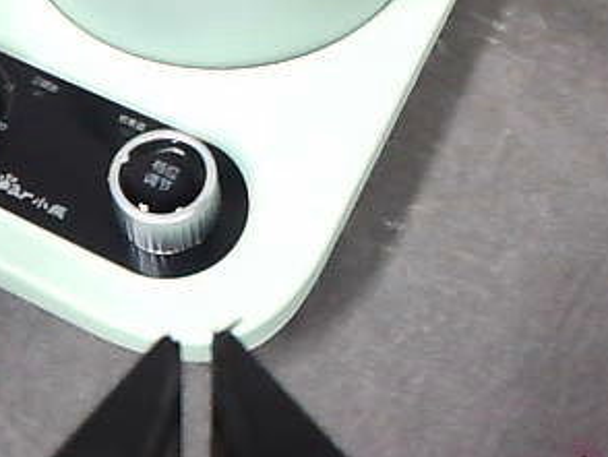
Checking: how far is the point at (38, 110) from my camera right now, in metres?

0.303

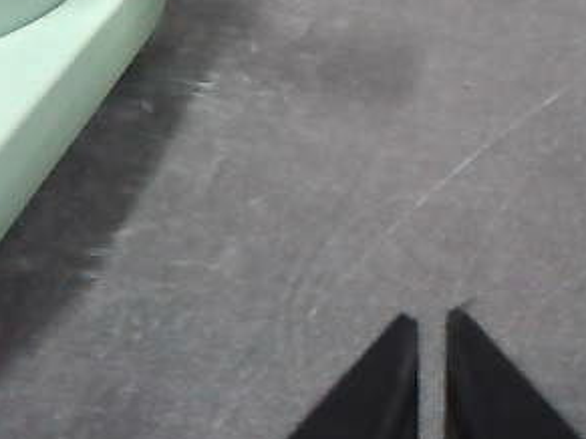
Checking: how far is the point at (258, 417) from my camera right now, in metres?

0.260

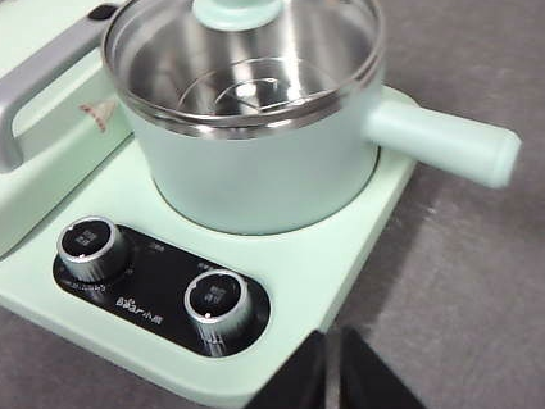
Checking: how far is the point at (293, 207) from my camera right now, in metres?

0.333

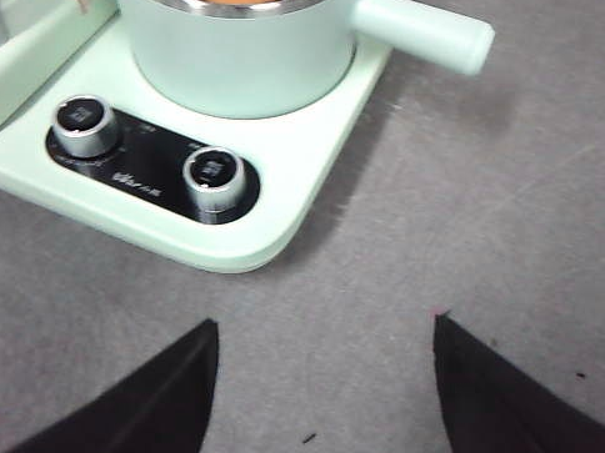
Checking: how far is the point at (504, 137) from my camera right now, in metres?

0.430

